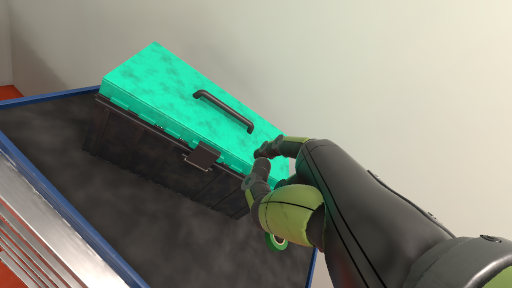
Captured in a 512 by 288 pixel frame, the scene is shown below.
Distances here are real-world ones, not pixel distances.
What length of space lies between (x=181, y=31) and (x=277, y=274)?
28.20 inches

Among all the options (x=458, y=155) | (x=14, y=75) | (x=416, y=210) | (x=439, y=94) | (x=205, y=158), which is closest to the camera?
(x=416, y=210)

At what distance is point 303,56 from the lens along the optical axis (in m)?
0.520

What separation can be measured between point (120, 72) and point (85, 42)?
2.544 ft

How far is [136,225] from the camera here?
1.177 feet

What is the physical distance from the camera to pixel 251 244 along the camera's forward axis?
1.587 ft

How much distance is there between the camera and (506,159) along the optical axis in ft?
1.444

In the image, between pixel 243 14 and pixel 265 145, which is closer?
pixel 265 145

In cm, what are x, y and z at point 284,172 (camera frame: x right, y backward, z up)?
(5.6, -41.0, -5.6)

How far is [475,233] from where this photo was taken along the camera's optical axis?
522mm

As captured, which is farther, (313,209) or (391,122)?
(391,122)

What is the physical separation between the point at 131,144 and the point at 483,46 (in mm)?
658

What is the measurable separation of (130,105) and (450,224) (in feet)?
2.530

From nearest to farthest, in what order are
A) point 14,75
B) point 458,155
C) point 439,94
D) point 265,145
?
point 265,145, point 439,94, point 458,155, point 14,75

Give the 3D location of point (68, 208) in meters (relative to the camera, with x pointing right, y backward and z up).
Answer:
(-0.278, -0.307, -0.095)

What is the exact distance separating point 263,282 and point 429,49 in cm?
59.5

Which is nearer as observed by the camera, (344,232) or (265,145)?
(344,232)

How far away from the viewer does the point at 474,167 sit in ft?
1.537

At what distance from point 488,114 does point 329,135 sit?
312mm

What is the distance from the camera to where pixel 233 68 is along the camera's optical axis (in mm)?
609

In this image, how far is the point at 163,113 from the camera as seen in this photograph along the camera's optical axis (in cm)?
30.1

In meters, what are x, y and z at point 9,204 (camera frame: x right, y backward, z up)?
(-0.358, -0.301, -0.088)

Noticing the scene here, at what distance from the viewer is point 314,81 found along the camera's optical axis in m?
0.533
